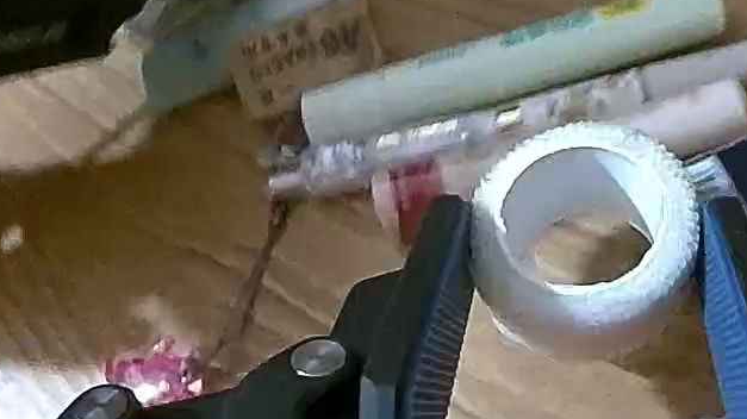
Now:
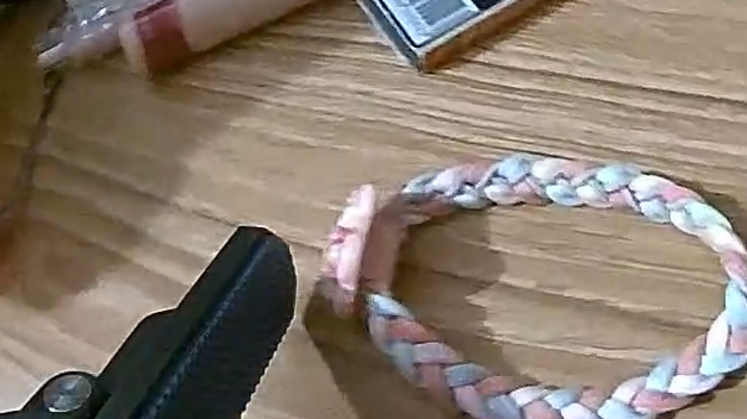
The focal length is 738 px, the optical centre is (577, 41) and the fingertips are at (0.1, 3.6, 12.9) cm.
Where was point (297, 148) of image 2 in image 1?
[559, 354]
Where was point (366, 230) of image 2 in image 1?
out of view
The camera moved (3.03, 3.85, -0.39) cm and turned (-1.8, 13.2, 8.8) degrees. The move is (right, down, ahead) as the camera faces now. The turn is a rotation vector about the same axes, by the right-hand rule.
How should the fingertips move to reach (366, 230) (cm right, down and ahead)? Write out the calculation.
In image 1: out of view, so can't triangulate
Depth ≈ 11.1 cm
Right of the camera ≈ -3.3 cm
Down from the camera ≈ 3.0 cm
From the fingertips = (right, down, depth) - fingertips = (-3.3, 3.0, 11.1) - (0.1, 3.6, 12.9) = (-3.4, -0.6, -1.8) cm
Between the fingers? maybe
